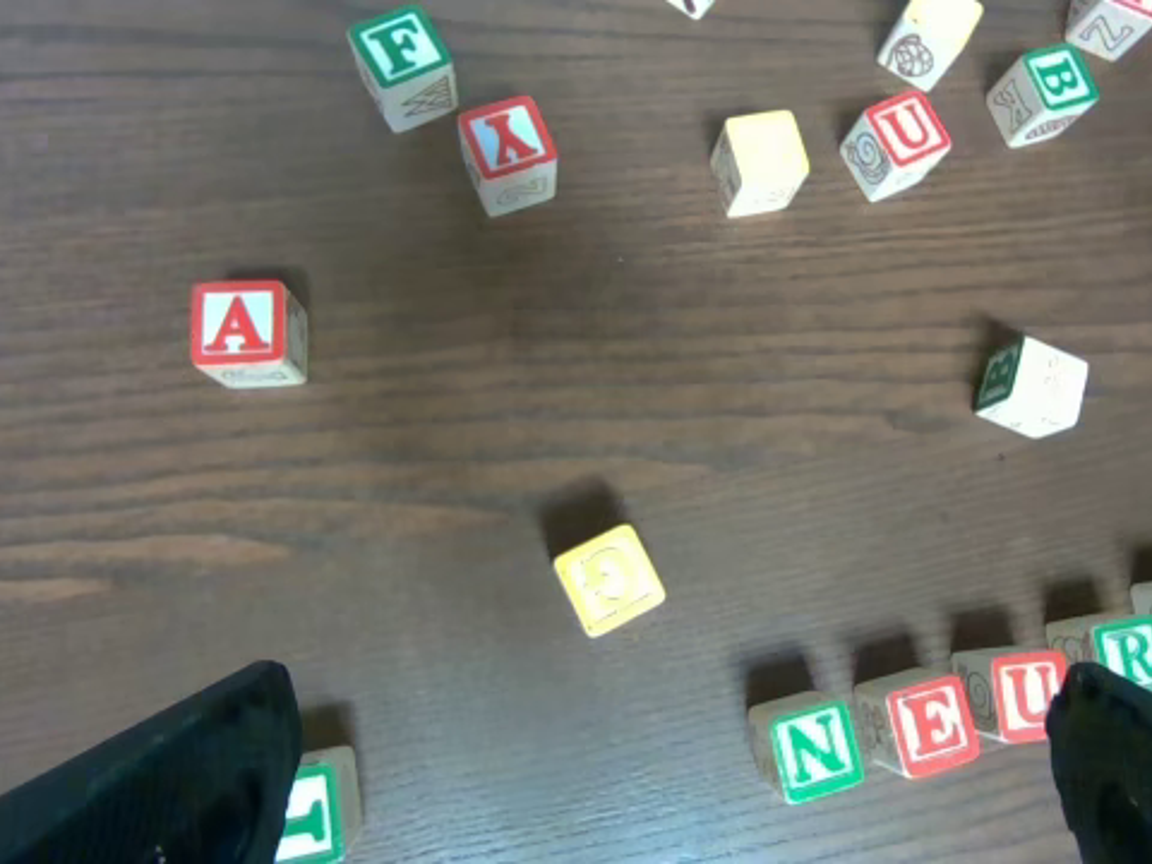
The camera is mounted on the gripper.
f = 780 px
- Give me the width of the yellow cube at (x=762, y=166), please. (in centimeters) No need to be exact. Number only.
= 4
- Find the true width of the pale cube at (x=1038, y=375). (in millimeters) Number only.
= 40
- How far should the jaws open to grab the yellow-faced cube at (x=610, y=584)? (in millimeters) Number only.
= 31
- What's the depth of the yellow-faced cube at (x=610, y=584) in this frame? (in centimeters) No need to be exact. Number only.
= 27
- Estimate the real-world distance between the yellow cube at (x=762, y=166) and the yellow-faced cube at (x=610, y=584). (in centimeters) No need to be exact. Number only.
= 17
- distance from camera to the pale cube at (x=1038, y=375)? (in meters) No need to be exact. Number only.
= 0.32
